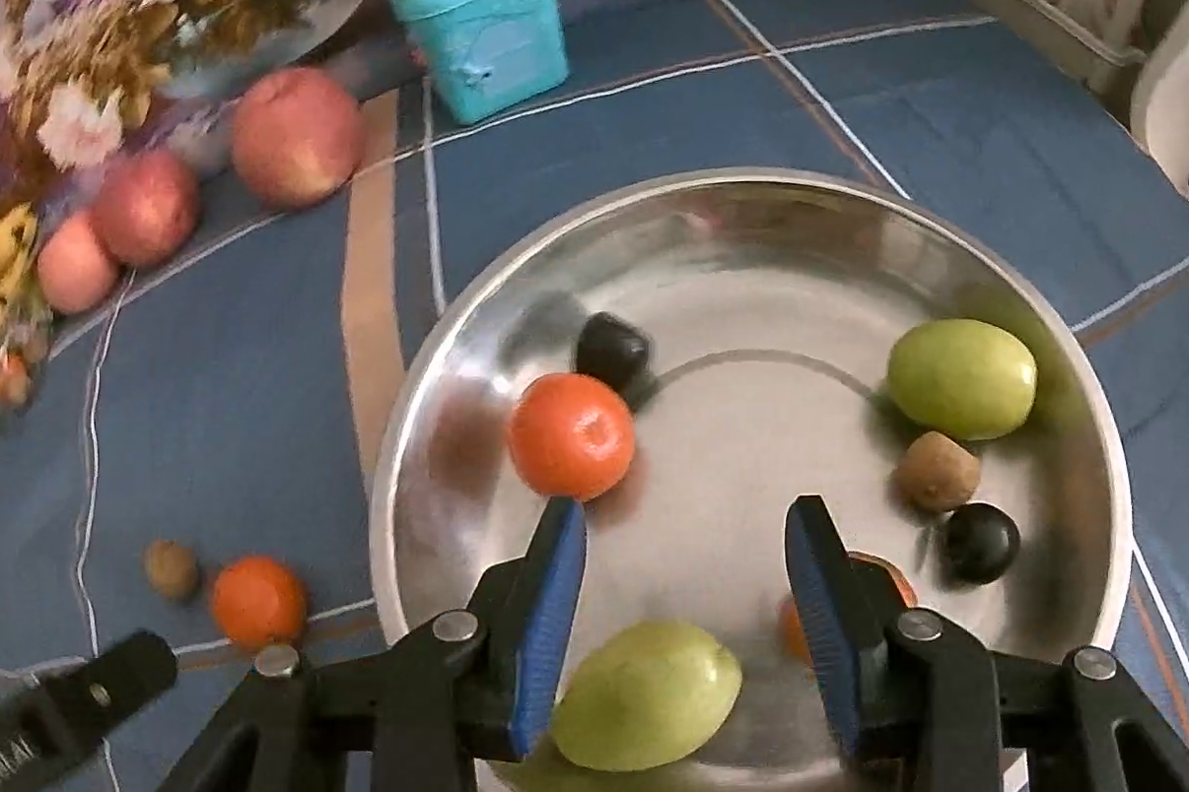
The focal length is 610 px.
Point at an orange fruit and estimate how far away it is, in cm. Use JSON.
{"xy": [571, 429], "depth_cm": 17.4}
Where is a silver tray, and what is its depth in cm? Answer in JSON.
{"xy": [773, 288], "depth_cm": 22.9}
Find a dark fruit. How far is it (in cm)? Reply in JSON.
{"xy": [981, 541], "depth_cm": 16.0}
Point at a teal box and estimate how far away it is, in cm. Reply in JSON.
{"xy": [488, 30], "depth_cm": 26.1}
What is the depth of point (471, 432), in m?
0.20
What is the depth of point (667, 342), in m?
0.22
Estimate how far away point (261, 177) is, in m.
0.25
